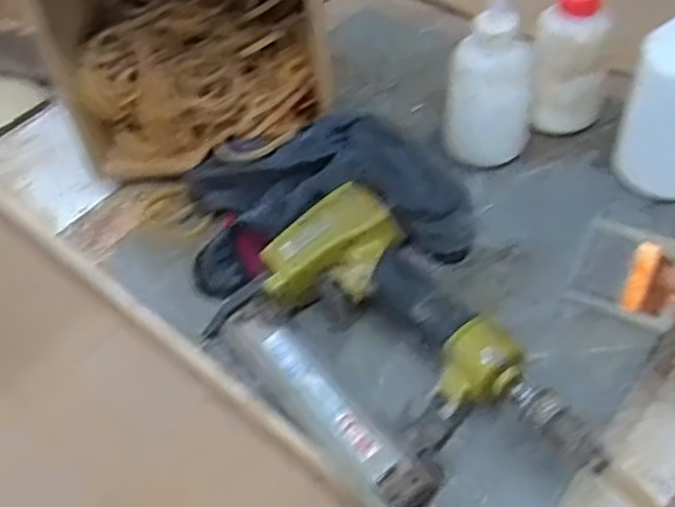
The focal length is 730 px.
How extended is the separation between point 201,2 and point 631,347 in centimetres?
40.8

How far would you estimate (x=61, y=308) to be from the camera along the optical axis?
19.60 inches

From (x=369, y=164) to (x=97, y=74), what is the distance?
21.7cm

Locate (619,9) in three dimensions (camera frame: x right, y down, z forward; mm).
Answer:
(303, -264, 783)

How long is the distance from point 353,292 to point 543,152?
216mm

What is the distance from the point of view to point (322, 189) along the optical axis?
531mm

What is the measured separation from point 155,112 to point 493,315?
29.4cm

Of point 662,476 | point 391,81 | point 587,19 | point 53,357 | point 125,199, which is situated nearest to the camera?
point 662,476

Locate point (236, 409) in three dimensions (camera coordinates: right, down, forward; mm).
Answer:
(-62, 94, 446)

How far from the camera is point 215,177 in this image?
0.548 metres

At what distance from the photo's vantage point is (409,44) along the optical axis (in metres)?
0.700

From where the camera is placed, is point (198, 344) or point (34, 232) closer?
point (198, 344)

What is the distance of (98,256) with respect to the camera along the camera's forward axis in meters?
0.537

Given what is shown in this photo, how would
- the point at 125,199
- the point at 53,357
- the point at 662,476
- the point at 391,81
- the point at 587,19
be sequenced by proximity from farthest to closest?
the point at 391,81
the point at 125,199
the point at 587,19
the point at 53,357
the point at 662,476

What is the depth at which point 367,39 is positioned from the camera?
2.345 feet

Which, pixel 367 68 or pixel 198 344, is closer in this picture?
pixel 198 344

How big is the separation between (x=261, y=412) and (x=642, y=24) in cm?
60.3

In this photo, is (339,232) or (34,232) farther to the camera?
(34,232)

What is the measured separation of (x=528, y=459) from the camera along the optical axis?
0.428m

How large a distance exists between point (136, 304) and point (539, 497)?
28.2cm

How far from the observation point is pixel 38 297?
502 mm

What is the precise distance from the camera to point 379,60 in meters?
0.693

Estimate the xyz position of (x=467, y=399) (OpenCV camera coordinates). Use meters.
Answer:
(0.071, 0.079, 0.409)
